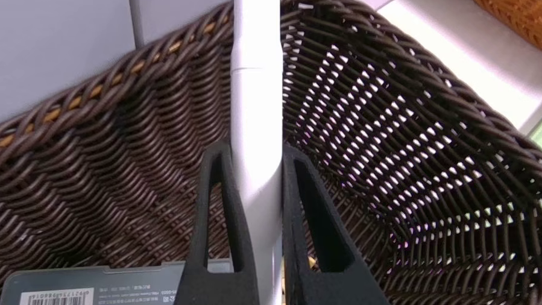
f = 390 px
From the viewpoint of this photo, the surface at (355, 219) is 262 millimeters away.
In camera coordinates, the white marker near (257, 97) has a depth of 160 millimeters.
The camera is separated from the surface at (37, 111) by 152 millimeters.
